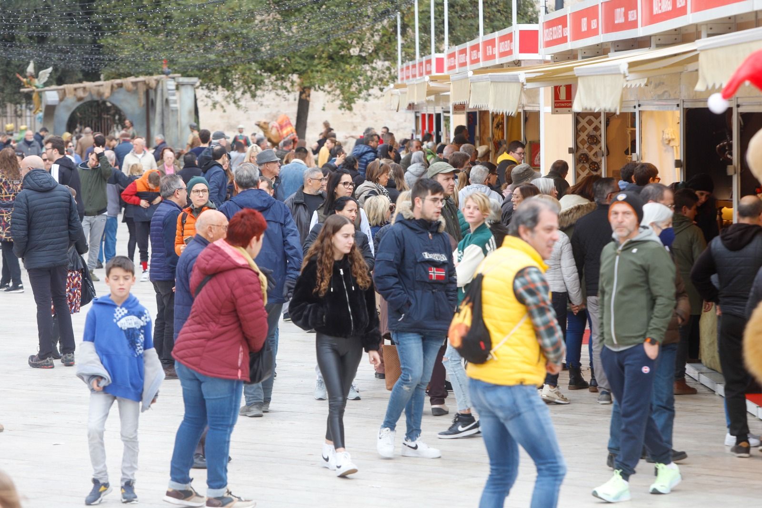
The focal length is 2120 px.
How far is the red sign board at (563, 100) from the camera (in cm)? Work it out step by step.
Endpoints: (562, 84), (562, 113)
Real size ≈ 37.8 cm
Size in pixels = 113 − 84 = 29 px
Distance from the camera = focal length × real size ÷ size in pixels = 2120 × 37.8 ÷ 29 = 2763.3 cm
